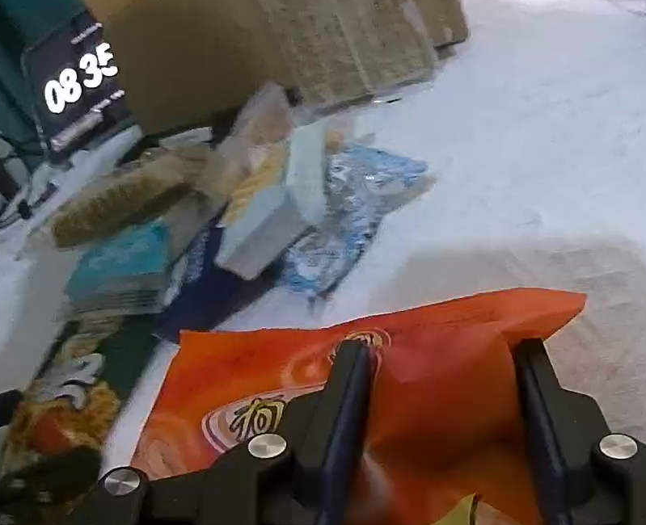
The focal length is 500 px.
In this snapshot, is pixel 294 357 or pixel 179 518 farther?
pixel 294 357

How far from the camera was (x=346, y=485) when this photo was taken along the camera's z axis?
85 millimetres

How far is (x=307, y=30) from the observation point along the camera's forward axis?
287 millimetres

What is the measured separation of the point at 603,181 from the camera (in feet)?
0.55

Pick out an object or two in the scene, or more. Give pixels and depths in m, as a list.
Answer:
- orange snack bag [447, 403]: 0.098 m

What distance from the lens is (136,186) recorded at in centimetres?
26.4

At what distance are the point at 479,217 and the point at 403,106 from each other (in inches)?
4.90

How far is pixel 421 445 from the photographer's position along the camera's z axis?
97 millimetres

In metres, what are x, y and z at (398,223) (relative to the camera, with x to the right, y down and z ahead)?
(0.033, -0.017, 0.216)

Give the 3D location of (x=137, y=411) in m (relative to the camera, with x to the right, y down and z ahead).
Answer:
(-0.089, 0.069, 0.216)

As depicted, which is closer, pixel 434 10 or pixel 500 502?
pixel 500 502

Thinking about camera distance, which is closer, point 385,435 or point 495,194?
point 385,435

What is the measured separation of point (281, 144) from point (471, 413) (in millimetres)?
147

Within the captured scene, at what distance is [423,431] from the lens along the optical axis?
97 millimetres

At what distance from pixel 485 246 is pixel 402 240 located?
38 mm

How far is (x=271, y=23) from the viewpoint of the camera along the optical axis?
291 mm

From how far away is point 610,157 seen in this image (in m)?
0.17

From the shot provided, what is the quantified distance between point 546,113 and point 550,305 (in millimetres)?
149
